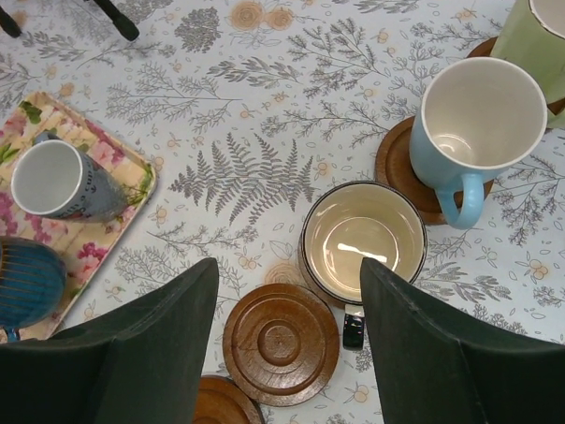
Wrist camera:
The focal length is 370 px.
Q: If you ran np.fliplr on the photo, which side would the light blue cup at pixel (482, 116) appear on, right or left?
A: left
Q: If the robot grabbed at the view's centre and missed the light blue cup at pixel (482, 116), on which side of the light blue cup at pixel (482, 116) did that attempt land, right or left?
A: left
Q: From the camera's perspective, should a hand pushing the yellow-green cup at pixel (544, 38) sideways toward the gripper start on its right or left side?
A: right
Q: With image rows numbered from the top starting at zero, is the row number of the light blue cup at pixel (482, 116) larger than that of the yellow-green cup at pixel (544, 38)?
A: yes
